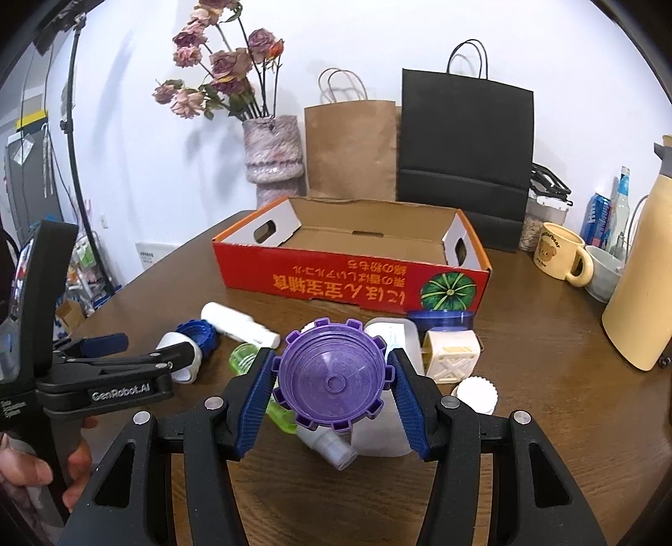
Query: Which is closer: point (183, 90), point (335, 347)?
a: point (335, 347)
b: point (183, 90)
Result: a
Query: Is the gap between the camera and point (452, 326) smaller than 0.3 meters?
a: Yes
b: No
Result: a
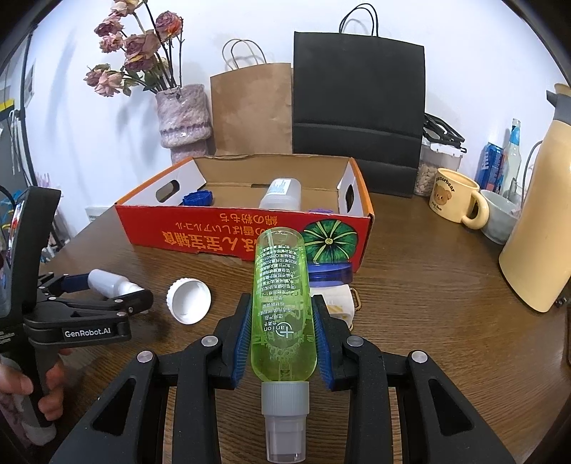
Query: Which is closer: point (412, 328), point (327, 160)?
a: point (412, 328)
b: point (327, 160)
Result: a
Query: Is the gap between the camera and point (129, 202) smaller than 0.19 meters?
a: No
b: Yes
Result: a
